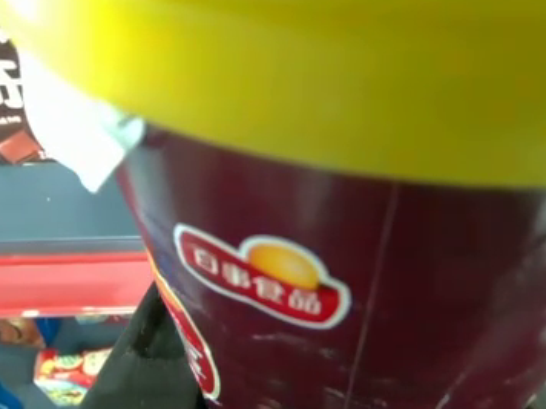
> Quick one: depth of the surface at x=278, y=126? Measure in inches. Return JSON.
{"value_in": 1.5}
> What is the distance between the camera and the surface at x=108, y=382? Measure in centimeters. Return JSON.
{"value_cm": 7.9}
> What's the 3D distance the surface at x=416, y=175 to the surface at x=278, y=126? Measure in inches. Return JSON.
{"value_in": 0.4}
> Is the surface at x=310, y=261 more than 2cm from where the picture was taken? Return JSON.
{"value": true}
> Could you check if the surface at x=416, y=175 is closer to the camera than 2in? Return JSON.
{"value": true}
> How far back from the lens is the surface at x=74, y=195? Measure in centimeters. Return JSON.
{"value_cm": 33.5}
